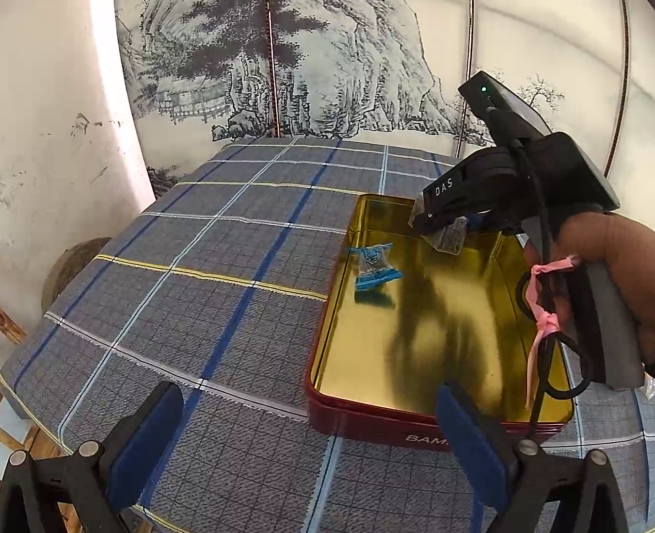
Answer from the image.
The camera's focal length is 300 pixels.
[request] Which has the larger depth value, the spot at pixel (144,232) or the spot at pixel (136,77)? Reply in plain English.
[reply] Probably the spot at pixel (136,77).
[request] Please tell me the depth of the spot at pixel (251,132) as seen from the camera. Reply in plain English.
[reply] 77.2 centimeters, roughly.
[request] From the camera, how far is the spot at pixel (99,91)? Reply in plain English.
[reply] 63.2 centimeters.
